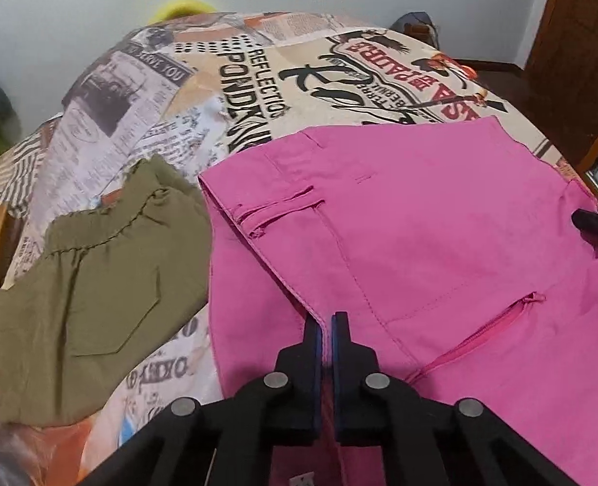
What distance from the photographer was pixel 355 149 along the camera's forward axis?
0.19m

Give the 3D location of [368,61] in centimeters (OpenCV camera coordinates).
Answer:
(9.0, -24.9, 34.8)

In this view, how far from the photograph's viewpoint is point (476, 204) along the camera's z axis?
0.564 ft

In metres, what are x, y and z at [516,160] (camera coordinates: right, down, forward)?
(0.203, -0.080, 0.220)

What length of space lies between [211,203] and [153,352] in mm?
107

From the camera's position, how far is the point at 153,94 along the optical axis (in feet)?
1.10

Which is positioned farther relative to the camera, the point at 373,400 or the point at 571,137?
the point at 571,137

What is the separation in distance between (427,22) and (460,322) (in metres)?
1.50

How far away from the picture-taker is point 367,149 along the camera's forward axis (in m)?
0.19

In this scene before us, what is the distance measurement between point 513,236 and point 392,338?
0.12 meters

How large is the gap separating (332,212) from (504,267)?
0.10m

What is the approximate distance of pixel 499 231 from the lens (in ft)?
0.53

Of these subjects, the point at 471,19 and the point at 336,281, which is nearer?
the point at 336,281

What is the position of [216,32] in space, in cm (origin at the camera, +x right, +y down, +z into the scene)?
(-14.4, -34.4, 39.2)

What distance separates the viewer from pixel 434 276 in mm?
136

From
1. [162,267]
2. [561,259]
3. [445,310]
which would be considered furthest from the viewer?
[162,267]

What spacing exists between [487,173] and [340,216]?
14.1cm

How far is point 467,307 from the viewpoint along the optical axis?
125 mm

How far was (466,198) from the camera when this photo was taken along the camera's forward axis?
0.17m

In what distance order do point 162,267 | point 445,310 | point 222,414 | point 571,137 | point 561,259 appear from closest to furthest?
point 222,414 → point 445,310 → point 561,259 → point 162,267 → point 571,137

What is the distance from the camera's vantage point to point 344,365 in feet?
0.28

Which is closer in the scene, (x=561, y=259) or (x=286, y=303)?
(x=286, y=303)

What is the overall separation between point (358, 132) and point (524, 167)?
0.17 m
